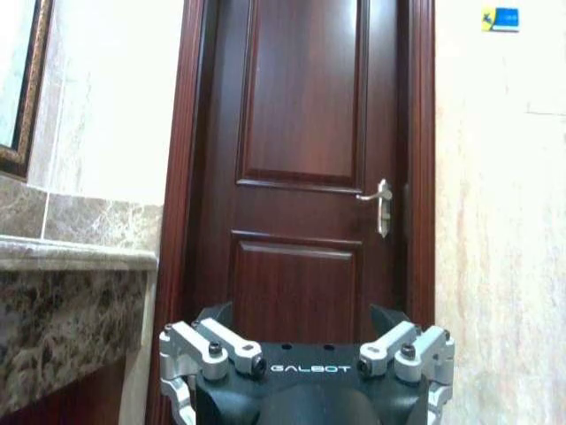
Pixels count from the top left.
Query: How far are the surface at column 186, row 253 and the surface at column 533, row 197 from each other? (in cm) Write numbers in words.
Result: one hundred eight centimetres
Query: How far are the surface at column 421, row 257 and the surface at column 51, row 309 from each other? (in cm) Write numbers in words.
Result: eighty-nine centimetres
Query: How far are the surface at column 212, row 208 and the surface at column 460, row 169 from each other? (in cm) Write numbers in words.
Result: eighty-one centimetres
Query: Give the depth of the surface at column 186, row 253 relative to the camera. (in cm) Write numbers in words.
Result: eighty-eight centimetres
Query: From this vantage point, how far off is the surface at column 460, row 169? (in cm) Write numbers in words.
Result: ninety centimetres
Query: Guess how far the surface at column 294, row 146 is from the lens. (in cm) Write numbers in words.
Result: one hundred one centimetres
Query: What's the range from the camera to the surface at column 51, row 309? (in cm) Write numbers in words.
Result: fifty-one centimetres
